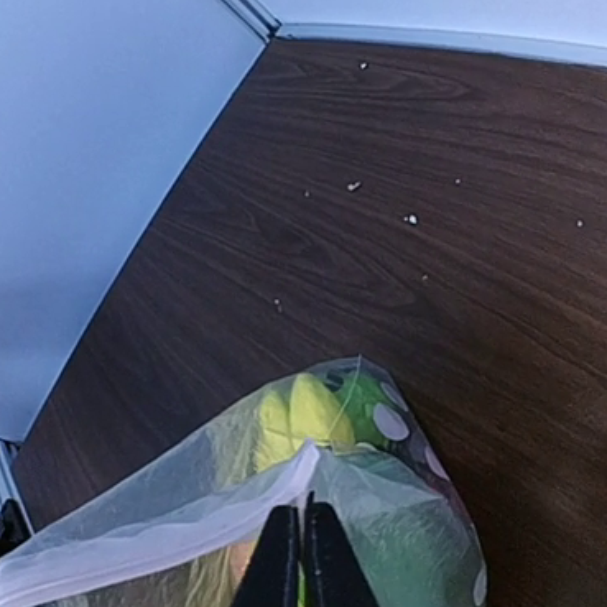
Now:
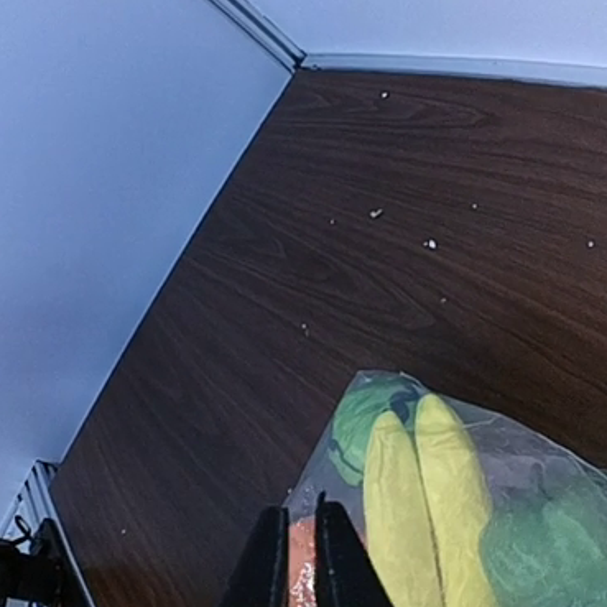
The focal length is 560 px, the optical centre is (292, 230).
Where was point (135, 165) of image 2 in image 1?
[103, 133]
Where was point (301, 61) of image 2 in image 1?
[276, 30]
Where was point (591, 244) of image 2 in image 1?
[580, 223]
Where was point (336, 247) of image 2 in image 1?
[311, 220]
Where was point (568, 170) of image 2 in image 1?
[556, 147]
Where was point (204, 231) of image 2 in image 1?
[173, 202]
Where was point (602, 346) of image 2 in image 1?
[592, 328]
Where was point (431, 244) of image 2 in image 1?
[412, 219]
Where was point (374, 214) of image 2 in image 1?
[351, 187]
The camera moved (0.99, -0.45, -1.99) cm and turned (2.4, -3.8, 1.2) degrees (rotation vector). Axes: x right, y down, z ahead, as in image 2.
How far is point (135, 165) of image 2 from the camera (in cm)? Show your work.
Match in image 1: (103, 133)
Lens distortion: too large to triangulate
Depth by eye ≈ 72.4 cm
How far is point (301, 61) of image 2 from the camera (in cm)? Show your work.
Match in image 1: (276, 30)
Lens distortion: too large to triangulate
Depth by eye ≈ 80.0 cm
